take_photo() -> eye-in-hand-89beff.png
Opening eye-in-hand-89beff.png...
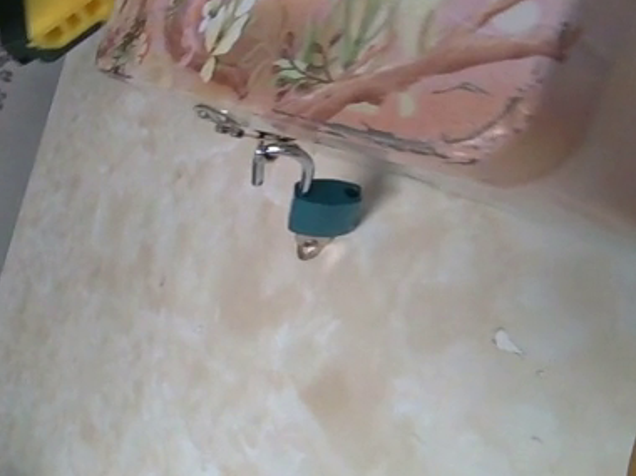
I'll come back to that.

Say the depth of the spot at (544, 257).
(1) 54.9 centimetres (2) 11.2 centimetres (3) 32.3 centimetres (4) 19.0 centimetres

(4) 19.0 centimetres

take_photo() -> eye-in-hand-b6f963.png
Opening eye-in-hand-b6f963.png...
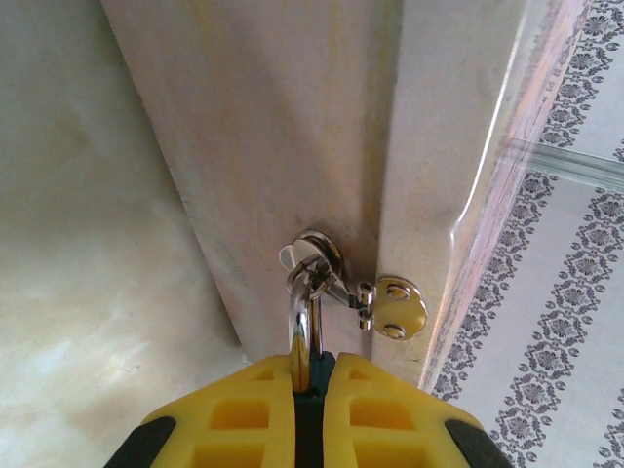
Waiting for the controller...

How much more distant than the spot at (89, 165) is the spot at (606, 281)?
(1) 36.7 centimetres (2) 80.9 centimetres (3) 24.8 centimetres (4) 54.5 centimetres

(4) 54.5 centimetres

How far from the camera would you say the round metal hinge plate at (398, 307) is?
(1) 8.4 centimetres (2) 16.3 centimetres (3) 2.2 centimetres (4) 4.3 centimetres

(1) 8.4 centimetres

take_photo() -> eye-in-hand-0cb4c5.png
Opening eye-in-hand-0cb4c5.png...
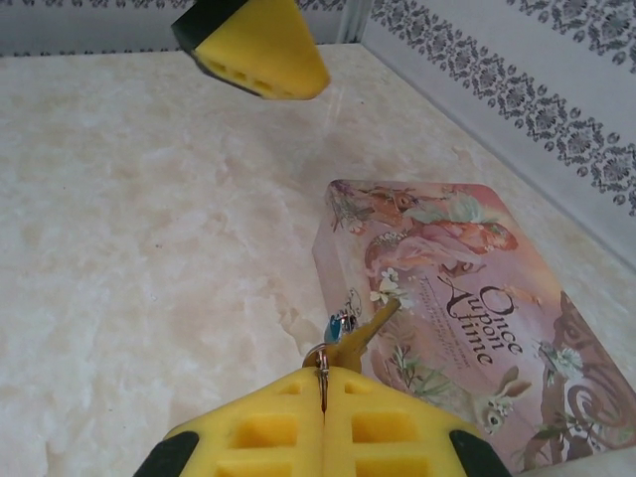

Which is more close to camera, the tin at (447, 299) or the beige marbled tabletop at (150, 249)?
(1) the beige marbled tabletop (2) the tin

(2) the tin

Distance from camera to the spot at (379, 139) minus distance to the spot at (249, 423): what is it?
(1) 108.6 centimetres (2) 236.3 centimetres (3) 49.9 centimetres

(3) 49.9 centimetres

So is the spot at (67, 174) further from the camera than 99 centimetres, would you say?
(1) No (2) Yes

(1) No

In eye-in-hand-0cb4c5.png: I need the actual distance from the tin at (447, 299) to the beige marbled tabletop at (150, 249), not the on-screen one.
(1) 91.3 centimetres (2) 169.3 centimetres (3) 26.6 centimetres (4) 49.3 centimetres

(3) 26.6 centimetres

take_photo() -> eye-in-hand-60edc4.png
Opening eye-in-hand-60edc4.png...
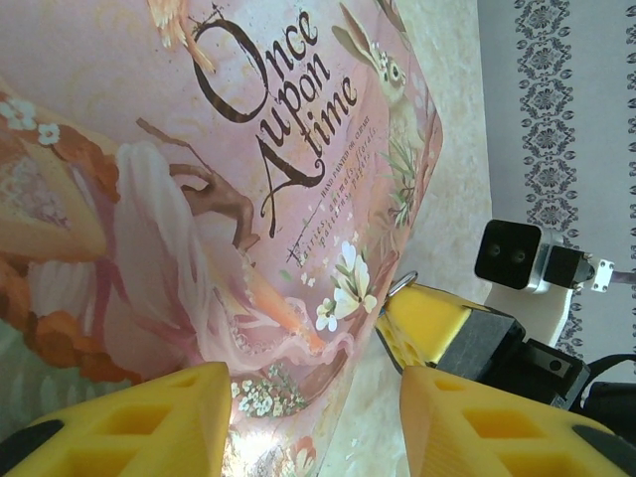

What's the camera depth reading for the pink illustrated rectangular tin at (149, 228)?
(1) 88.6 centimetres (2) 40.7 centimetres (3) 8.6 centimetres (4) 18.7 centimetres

(3) 8.6 centimetres

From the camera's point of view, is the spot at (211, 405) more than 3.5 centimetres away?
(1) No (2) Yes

(2) Yes

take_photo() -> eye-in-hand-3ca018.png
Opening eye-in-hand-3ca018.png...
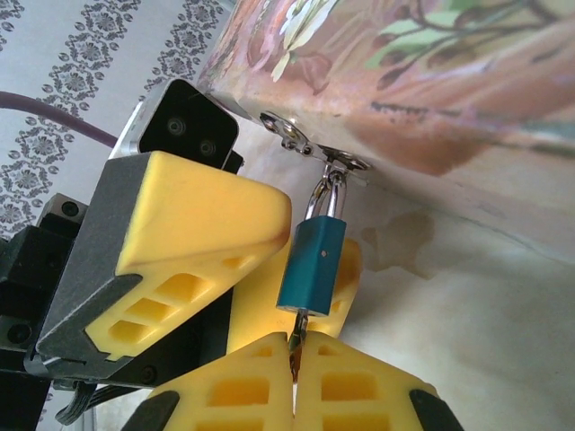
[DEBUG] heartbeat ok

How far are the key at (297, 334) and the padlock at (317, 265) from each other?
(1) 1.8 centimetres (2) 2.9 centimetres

(1) 1.8 centimetres

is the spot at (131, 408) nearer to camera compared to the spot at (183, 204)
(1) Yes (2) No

(2) No

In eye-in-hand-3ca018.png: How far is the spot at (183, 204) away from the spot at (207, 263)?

1.5 centimetres

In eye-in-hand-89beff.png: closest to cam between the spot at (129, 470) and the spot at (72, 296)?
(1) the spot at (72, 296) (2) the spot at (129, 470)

(2) the spot at (129, 470)

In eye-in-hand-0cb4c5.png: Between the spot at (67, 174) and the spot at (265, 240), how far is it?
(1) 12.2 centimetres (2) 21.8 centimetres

(2) 21.8 centimetres

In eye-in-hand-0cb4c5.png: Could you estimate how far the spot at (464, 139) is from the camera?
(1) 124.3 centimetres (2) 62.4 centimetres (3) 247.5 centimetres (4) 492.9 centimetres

(2) 62.4 centimetres

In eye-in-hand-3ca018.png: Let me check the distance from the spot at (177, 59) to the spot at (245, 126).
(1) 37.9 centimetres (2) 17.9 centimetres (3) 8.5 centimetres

(1) 37.9 centimetres

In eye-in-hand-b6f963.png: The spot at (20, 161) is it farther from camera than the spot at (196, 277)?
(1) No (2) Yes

(1) No

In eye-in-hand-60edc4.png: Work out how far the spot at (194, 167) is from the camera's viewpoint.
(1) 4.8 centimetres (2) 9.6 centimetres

(2) 9.6 centimetres

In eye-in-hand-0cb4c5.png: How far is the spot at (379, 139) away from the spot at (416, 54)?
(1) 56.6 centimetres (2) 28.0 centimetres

(2) 28.0 centimetres

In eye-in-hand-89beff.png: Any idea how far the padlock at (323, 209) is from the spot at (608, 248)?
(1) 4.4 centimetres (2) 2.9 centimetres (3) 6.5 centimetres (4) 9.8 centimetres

(4) 9.8 centimetres

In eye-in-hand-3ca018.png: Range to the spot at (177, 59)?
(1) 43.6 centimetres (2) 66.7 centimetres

(2) 66.7 centimetres

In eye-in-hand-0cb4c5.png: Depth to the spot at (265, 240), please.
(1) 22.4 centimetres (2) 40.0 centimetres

(2) 40.0 centimetres

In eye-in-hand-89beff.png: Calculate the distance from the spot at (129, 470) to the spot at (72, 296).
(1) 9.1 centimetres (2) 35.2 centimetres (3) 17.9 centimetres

(3) 17.9 centimetres

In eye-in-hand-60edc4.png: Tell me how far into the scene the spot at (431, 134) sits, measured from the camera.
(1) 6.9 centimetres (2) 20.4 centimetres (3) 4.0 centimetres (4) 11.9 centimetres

(2) 20.4 centimetres

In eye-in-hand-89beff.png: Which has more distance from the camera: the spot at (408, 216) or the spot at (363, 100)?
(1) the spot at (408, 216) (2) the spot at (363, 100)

(1) the spot at (408, 216)

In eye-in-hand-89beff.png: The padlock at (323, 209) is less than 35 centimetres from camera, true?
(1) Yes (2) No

(1) Yes

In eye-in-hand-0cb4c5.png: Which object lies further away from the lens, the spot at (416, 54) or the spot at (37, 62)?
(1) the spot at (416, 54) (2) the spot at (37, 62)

(1) the spot at (416, 54)

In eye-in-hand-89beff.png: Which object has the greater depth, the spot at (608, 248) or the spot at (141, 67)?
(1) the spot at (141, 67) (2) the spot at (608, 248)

(1) the spot at (141, 67)

